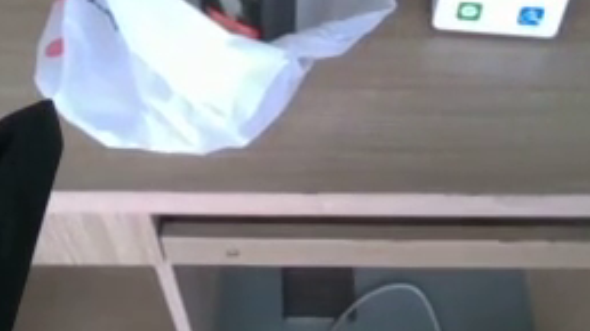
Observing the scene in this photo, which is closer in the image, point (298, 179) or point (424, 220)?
point (298, 179)

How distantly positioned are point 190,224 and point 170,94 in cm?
15.4

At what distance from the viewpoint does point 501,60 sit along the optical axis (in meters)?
0.583

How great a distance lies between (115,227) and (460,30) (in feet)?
0.995

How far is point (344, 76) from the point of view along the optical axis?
56.9 centimetres

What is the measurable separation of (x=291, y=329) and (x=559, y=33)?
0.739 m

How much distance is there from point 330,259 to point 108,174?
0.205 metres

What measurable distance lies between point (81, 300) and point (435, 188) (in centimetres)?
73.7

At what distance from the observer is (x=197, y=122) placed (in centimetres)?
47.6

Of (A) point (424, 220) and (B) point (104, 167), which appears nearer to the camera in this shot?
(B) point (104, 167)

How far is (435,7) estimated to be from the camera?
0.578 m

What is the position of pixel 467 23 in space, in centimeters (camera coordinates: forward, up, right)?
(58.5, 10.7, 12.9)

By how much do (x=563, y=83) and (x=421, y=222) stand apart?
148mm

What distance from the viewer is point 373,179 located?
51.8 centimetres

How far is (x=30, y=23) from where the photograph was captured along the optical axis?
58.8cm

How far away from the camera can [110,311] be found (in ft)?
3.597

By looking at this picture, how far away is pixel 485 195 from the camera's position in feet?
1.687

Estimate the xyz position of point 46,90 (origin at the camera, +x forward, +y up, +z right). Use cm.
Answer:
(49.6, 4.9, -16.3)

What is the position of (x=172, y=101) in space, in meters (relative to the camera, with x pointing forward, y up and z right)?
(0.473, 0.039, -0.077)

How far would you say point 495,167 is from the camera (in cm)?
52.7
